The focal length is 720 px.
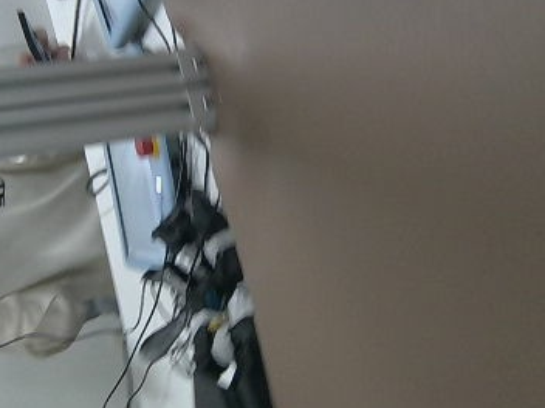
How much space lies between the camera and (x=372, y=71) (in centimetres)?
43.1

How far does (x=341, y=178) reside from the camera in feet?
1.551

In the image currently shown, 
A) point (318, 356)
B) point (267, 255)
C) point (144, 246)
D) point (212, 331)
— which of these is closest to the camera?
point (318, 356)

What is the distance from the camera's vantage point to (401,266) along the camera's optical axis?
438mm

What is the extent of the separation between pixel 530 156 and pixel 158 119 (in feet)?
1.037

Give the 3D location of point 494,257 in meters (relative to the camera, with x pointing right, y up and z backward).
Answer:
(0.113, -0.027, -0.376)

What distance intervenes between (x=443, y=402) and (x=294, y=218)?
0.168 metres

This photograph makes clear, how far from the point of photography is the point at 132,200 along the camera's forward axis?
41.90 inches

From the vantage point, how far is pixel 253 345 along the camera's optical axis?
62.3 cm

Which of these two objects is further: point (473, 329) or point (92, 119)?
point (92, 119)

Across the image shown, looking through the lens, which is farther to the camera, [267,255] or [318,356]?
[267,255]

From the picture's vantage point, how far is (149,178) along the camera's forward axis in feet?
3.217

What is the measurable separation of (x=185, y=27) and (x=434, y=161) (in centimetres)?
30.5

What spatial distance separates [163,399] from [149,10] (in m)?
0.558

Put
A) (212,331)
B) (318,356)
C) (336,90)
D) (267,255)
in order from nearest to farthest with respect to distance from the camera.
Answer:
(336,90)
(318,356)
(267,255)
(212,331)

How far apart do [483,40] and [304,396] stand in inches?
12.25

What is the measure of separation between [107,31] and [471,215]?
2.393ft

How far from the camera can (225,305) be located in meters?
0.813

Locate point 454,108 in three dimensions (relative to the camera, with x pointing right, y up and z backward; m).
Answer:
(0.094, 0.049, -0.383)

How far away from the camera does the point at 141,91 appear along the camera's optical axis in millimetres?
572

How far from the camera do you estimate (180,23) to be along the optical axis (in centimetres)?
63.1

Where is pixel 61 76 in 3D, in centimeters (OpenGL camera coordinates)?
(-16.2, 9.8, -54.7)

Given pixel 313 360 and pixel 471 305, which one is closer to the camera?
pixel 471 305
